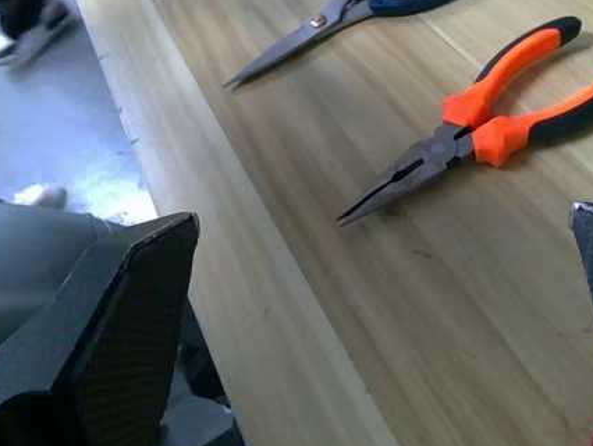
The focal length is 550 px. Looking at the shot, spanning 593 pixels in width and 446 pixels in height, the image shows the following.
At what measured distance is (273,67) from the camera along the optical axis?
33.9 centimetres

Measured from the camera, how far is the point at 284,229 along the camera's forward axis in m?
0.277

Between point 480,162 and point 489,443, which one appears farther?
point 480,162

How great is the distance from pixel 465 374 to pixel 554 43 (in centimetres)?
17.5

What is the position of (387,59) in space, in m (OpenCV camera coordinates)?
(0.054, -0.096, 0.312)

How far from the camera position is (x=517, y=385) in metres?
0.211

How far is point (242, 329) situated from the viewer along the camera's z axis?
261mm

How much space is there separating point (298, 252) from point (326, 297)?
0.093 ft

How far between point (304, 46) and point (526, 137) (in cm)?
15.5

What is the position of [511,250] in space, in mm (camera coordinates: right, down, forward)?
(95, 12, 235)

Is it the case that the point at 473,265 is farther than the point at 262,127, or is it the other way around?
the point at 262,127

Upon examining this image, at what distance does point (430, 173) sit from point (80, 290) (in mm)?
209

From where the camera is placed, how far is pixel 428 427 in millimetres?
212

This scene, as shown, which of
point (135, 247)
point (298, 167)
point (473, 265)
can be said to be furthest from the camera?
point (298, 167)

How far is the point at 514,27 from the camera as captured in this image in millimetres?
294

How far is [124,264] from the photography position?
0.076m

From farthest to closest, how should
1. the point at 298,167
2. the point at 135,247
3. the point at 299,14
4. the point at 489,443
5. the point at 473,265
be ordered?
1. the point at 299,14
2. the point at 298,167
3. the point at 473,265
4. the point at 489,443
5. the point at 135,247

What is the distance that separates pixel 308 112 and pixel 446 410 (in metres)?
0.175

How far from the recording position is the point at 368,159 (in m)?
0.283

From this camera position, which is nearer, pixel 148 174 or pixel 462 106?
pixel 462 106

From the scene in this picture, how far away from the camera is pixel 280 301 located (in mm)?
259

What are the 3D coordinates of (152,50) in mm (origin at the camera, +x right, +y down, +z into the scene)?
(-100, -120, 382)
